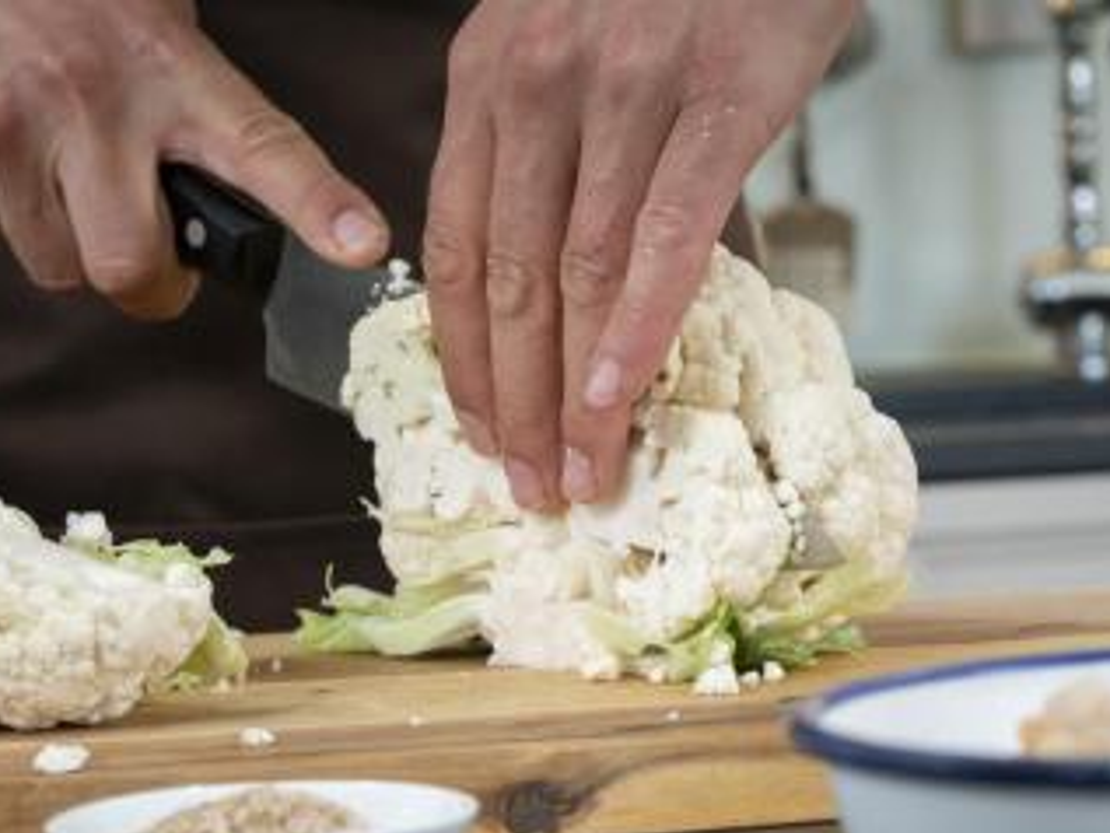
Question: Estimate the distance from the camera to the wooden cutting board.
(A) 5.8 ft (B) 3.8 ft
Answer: (B) 3.8 ft

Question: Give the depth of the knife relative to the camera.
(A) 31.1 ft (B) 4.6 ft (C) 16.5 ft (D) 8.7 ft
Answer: (B) 4.6 ft

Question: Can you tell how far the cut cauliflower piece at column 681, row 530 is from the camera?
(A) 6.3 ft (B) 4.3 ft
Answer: (B) 4.3 ft

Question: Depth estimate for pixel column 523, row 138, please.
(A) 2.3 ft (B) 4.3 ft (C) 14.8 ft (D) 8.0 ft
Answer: (B) 4.3 ft

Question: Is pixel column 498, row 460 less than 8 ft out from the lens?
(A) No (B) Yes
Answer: (B) Yes

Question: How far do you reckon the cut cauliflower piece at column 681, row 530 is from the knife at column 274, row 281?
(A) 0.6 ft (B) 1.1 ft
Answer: (A) 0.6 ft

